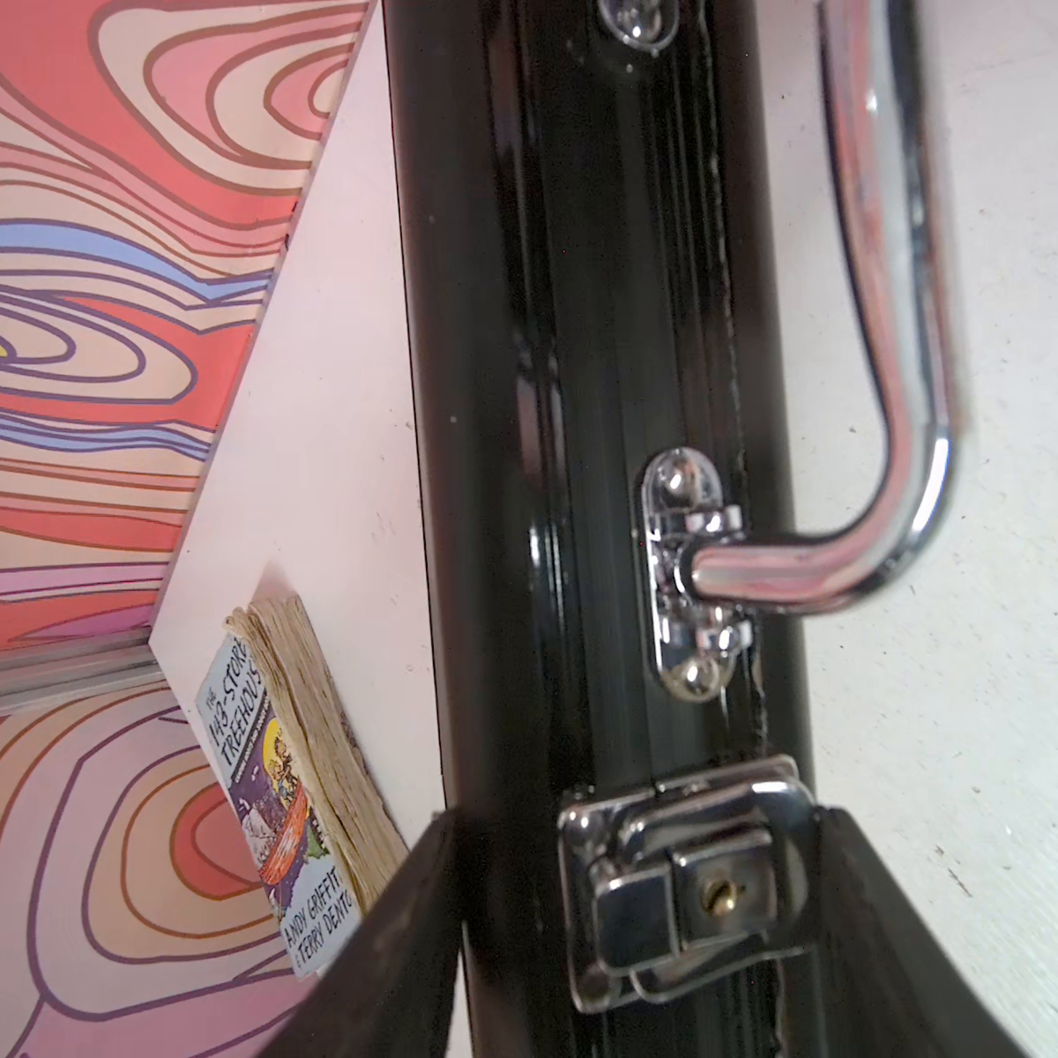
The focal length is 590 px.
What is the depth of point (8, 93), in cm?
30.4
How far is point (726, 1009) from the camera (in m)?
0.062
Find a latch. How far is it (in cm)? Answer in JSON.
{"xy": [688, 857], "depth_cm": 7.7}
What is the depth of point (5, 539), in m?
0.432
